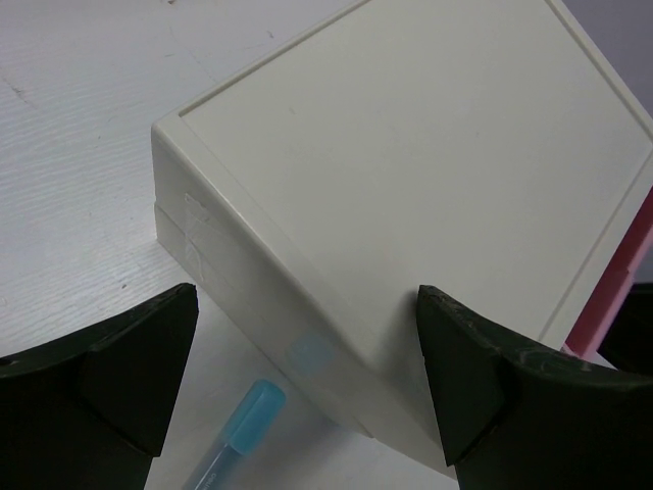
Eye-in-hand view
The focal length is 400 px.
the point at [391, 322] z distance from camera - 14.4 centimeters
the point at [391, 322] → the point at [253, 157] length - 7.6 centimeters
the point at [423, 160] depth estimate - 16.5 centimeters
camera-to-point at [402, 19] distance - 17.7 centimeters
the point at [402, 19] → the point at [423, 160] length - 6.7 centimeters
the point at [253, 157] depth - 13.8 centimeters
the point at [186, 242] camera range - 20.8 centimeters
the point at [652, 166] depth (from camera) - 21.9 centimeters
